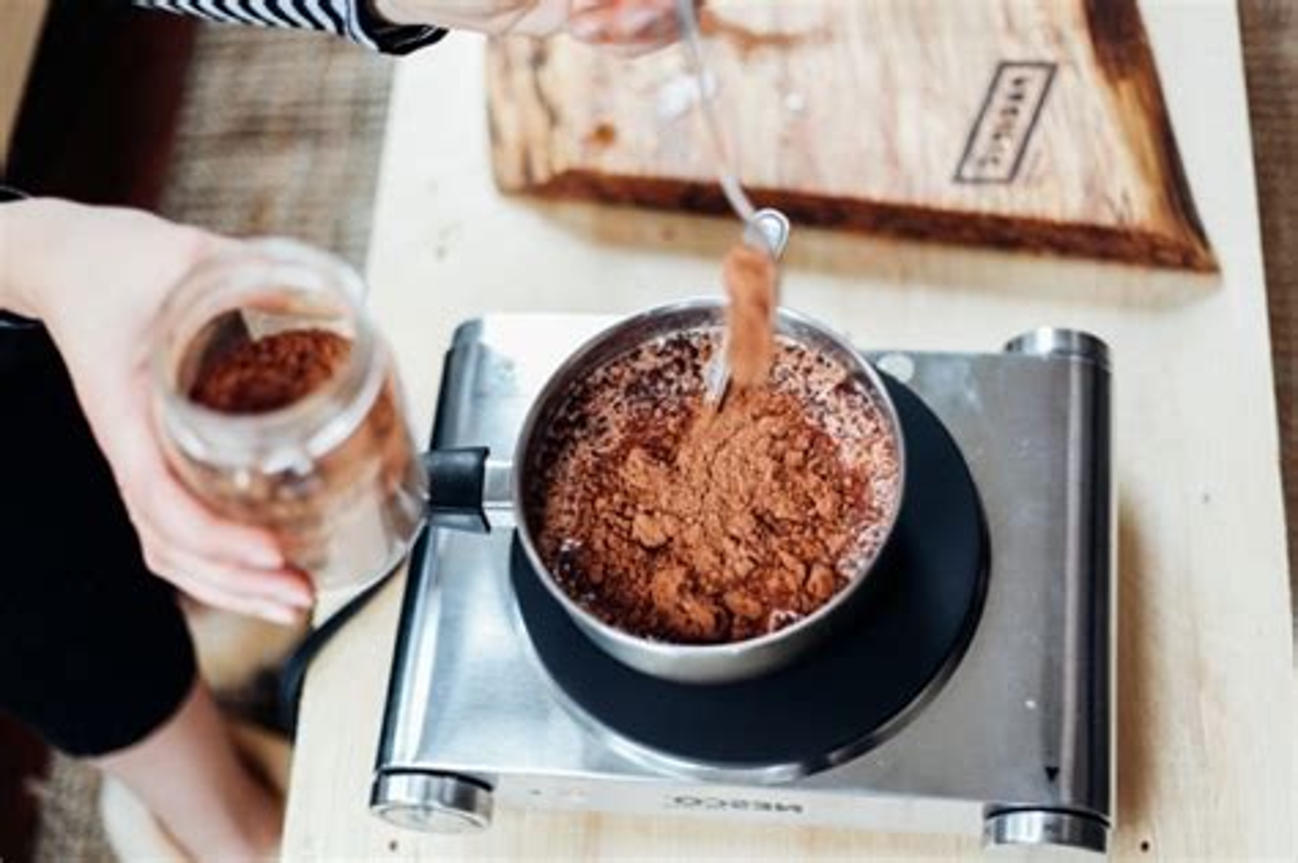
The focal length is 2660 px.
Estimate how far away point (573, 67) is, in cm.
131.8
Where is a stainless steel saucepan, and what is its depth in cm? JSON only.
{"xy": [510, 491], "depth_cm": 107.6}
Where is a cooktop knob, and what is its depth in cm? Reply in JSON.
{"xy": [431, 801], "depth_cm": 110.5}
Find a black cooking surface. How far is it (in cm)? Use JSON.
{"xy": [825, 675], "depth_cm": 107.0}
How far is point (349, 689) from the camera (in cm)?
121.7
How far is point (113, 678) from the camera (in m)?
1.358
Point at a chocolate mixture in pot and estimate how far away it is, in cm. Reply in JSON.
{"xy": [710, 491], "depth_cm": 105.7}
